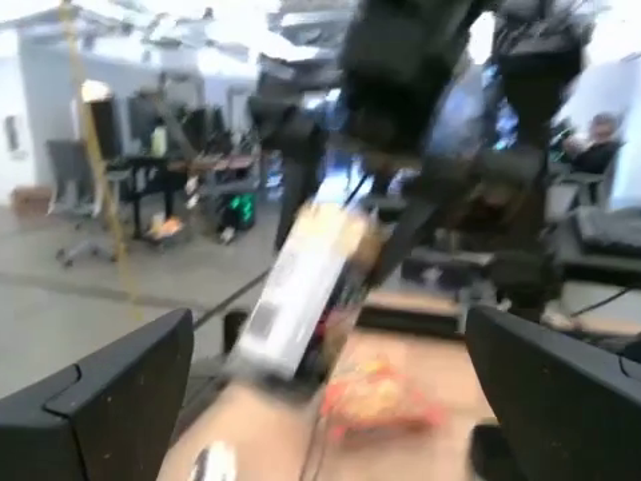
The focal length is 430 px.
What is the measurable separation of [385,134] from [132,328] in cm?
267.5

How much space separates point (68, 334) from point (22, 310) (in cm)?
61.4

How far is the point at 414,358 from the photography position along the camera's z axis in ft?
2.020

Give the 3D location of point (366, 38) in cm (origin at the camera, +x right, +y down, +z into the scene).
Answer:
(2.4, -10.6, 22.9)

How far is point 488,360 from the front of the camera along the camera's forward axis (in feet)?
0.328

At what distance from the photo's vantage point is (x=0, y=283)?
10.531 ft

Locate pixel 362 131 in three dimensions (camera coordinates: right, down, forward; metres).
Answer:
(0.026, -0.068, 0.275)

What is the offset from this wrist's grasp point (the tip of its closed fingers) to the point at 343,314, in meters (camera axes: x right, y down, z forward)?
(0.011, 0.021, 0.134)

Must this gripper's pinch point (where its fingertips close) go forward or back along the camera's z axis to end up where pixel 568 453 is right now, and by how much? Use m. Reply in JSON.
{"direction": "back", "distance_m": 0.033}

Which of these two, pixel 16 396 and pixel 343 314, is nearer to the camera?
pixel 16 396

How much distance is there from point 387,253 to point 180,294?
10.119 feet

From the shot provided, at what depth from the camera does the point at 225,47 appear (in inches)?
210.33

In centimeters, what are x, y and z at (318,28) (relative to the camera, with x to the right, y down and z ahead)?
(-3.4, -269.0, 551.3)

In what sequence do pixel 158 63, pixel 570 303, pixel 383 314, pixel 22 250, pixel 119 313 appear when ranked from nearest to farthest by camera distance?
pixel 383 314, pixel 570 303, pixel 119 313, pixel 22 250, pixel 158 63

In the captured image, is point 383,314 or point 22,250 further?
point 22,250

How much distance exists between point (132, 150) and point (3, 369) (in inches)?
103.30

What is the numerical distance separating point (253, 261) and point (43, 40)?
160.80 inches

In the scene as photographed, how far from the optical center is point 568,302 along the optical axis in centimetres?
82.9

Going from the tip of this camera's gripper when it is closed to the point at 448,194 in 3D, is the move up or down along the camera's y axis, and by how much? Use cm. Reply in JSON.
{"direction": "up", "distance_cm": 4.6}

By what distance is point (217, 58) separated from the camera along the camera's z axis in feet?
17.550

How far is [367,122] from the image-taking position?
0.273 m

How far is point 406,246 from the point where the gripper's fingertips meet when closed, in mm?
153

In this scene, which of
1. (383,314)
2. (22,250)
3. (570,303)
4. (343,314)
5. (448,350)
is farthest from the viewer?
(22,250)

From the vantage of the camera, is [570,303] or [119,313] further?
[119,313]

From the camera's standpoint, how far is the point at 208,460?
372 mm

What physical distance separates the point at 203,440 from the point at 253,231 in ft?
15.270

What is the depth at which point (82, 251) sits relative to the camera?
3.999 metres
